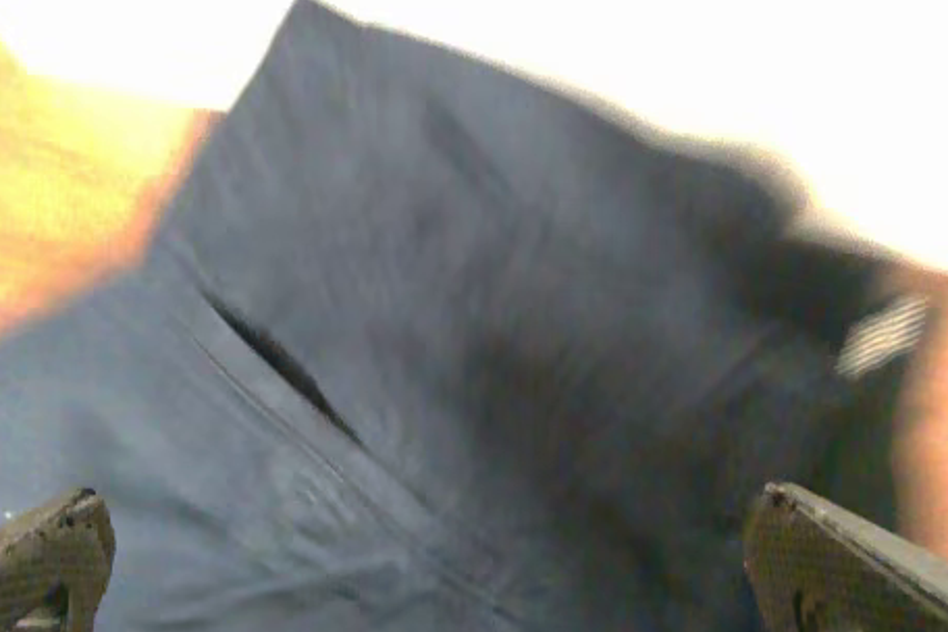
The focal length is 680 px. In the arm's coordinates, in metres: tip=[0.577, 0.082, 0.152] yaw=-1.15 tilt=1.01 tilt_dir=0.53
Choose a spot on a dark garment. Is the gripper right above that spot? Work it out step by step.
Dark garment: at (437, 393)
Where the gripper would land: (496, 609)
Offset right in the picture ≈ -0.016 m
Offset up in the picture ≈ 0.065 m
Picture right, in the arm's axes = (cos(yaw), sin(yaw)) = (cos(-1.15), sin(-1.15)) = (0.408, -0.913)
Picture up, in the arm's axes = (-sin(yaw), cos(yaw)) = (0.913, 0.408)
Move = offset right * picture right + offset up * picture up = -0.016 * (0.408, -0.913) + 0.065 * (0.913, 0.408) = (0.053, 0.041) m
Target = tip + move = (0.577, 0.082) + (0.053, 0.041) = (0.630, 0.123) m
Distance to move = sqrt(0.053^2 + 0.041^2) = 0.067 m
Lined up (within 0.02 m)? 0.067 >= 0.02, so no
